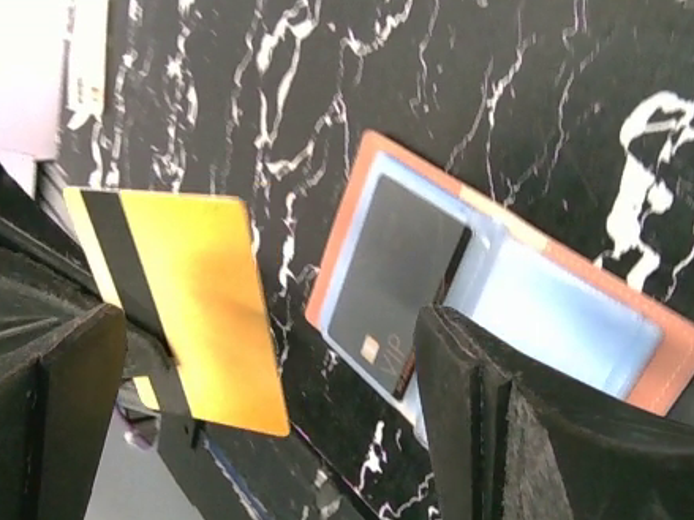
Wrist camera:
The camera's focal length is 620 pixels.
Operator: Can you estimate how far pixel (187, 231) is from pixel (478, 179) in cm?
Robot: 13.2
Operator: Depth ordering question: pixel (478, 179) in front of pixel (187, 231) relative to the camera? Write 1 for yes and 0 for no.
Robot: 0
Operator: Give me the range from the camera to pixel (533, 495). (Unit: cm)
Robot: 8.2
Operator: Tell me the distance between the camera and pixel (432, 373). (Unit: cm)
Robot: 13.4
Operator: How far from the camera would you say pixel (536, 383) is in cm?
Robot: 9.5
Operator: I wonder if pixel (190, 150) is further away from the camera than pixel (288, 231). Write 1 for yes and 0 for no.
Robot: 1
Operator: how far away is pixel (190, 150) from pixel (288, 231)
(Unit: cm)
Robot: 12.2
